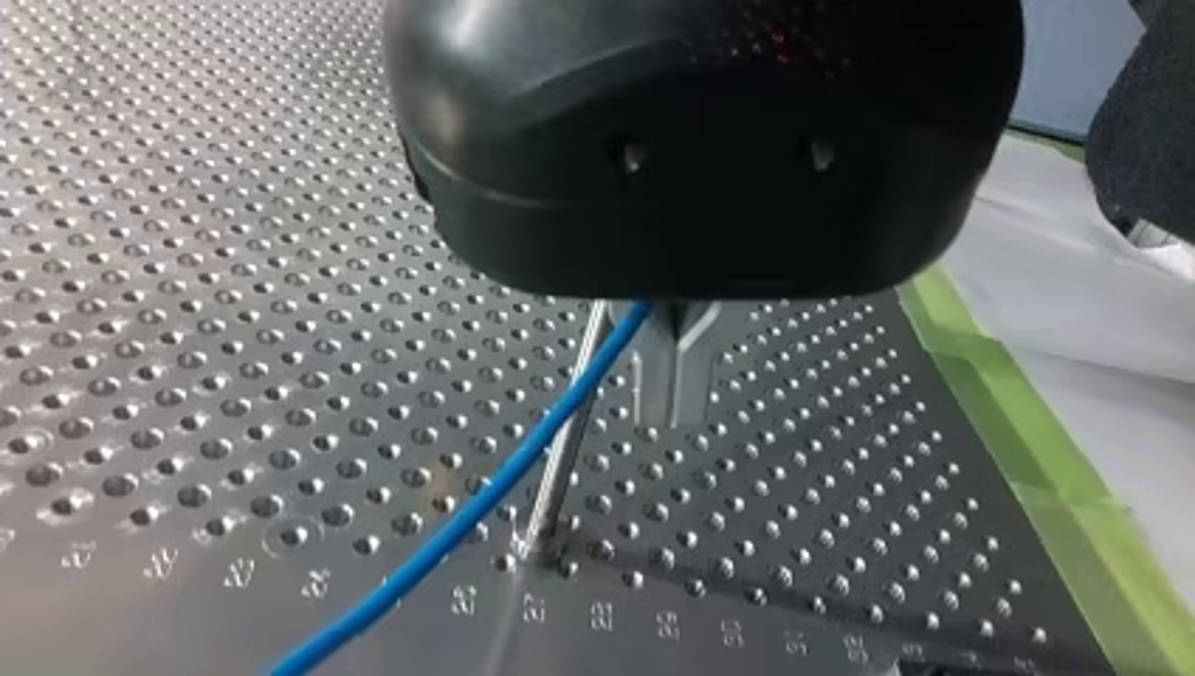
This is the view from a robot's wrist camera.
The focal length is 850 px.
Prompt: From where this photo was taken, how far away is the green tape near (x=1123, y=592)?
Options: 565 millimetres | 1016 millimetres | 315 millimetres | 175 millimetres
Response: 315 millimetres

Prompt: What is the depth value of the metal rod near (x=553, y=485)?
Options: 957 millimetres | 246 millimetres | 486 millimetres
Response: 246 millimetres

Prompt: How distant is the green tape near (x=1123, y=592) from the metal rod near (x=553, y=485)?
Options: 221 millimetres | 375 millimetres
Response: 221 millimetres

